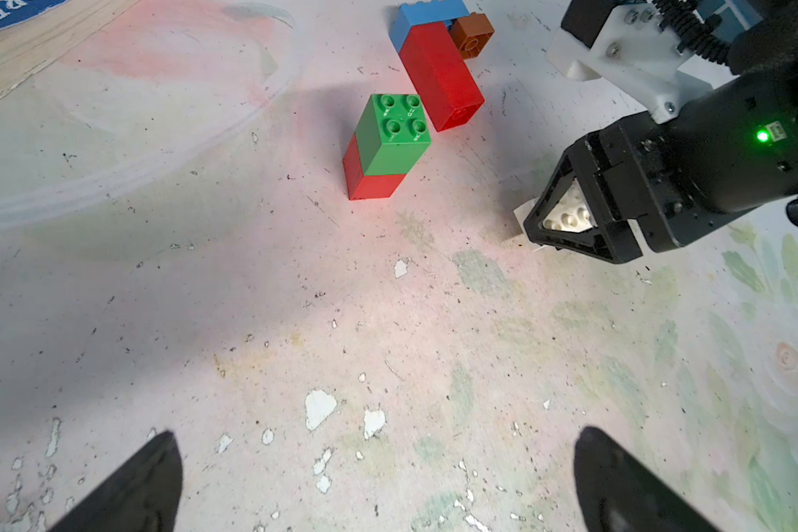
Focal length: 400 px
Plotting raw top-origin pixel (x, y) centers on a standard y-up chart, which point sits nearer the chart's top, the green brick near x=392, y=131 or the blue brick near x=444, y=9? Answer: the green brick
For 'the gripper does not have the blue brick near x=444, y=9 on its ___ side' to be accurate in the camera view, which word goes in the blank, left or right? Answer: left
